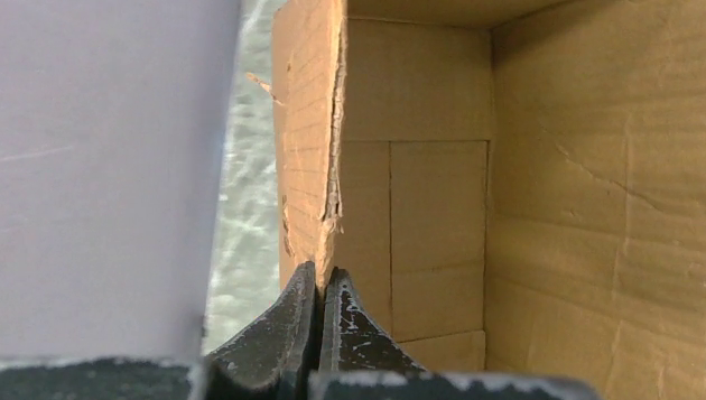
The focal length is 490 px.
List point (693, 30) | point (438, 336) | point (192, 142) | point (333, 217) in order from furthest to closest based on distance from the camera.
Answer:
point (192, 142), point (438, 336), point (693, 30), point (333, 217)

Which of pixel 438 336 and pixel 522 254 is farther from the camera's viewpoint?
pixel 438 336

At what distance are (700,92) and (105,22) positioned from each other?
1.089 feet

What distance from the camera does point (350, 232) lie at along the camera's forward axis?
0.270m

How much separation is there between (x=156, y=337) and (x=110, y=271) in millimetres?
85

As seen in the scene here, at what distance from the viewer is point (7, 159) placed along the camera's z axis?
270 millimetres

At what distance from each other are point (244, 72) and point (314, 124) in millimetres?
292

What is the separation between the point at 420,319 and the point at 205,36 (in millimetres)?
284

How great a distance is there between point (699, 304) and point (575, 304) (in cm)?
5.7

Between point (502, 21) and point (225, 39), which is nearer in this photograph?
point (502, 21)

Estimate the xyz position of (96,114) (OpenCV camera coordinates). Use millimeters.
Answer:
(-170, -57, 321)

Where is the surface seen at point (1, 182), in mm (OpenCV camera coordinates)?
(-198, -10, 269)

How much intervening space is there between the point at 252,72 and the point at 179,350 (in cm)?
25.0

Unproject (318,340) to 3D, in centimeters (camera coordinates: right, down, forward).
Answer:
(-0.7, 2.7, 9.3)

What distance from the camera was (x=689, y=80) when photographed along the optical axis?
0.181 metres

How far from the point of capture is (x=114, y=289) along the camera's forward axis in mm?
355

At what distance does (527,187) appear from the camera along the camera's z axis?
0.259 m

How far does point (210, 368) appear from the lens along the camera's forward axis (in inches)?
1.40

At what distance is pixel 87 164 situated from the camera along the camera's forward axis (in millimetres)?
320

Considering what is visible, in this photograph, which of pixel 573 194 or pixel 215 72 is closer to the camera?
pixel 573 194

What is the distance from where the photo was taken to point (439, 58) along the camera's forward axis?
0.271 metres

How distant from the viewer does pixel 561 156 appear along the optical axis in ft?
0.778

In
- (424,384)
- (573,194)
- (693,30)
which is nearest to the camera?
(424,384)
